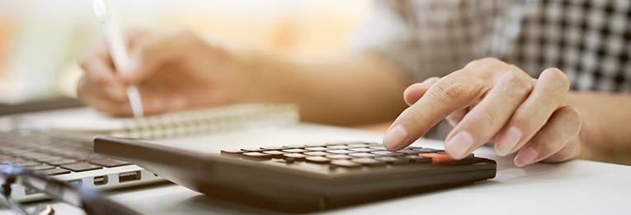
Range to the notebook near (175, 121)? 26.7 in
